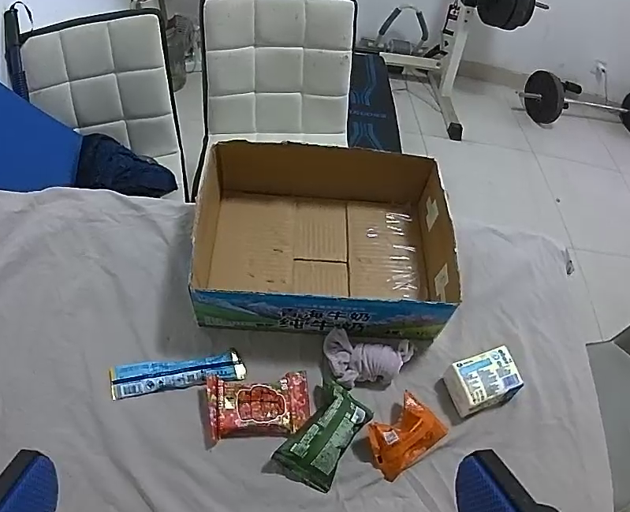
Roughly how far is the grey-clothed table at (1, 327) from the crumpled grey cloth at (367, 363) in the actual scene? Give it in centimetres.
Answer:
Around 52.2 cm
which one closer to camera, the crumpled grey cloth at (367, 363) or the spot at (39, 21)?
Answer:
The crumpled grey cloth at (367, 363)
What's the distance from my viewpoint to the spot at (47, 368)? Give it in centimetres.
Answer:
Around 56.9 cm
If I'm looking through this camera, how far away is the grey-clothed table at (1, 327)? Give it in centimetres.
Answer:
Around 59.0 cm
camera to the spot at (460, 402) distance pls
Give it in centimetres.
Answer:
Around 60.1 cm
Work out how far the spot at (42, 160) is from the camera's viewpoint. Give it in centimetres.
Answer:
Around 97.8 cm
